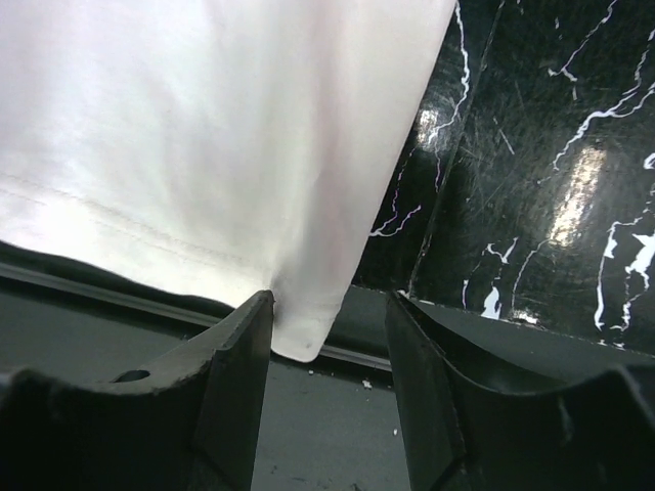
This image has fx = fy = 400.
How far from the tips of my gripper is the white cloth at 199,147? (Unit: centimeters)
Close to 7.1 centimeters.
